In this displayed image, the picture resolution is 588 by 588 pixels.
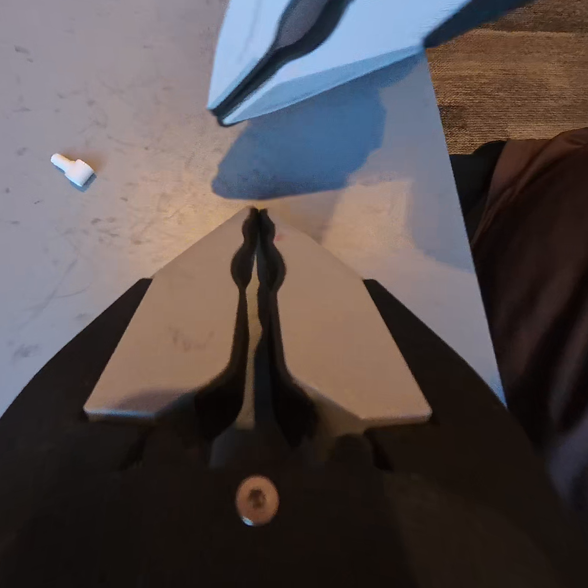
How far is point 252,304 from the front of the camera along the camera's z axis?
147 mm

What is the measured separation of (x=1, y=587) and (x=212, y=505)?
2.5 centimetres

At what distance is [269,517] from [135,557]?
0.017m

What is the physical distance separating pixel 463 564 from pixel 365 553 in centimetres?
1.2

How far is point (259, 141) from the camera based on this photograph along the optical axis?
155 millimetres

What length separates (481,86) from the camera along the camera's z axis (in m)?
1.038

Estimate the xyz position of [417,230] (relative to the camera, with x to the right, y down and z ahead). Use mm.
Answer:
(54, -30, 167)

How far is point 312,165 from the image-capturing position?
0.159 meters

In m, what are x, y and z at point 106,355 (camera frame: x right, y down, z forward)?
(-0.039, 0.012, 0.074)

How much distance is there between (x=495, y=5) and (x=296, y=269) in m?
0.093

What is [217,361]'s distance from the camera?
0.075 m

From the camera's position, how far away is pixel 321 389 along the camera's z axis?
0.072 metres

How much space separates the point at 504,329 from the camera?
0.796 feet

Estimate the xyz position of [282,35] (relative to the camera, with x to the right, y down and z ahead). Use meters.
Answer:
(-0.006, -0.126, 0.161)

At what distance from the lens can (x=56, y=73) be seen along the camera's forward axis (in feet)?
0.447

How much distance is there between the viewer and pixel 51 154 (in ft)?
0.438
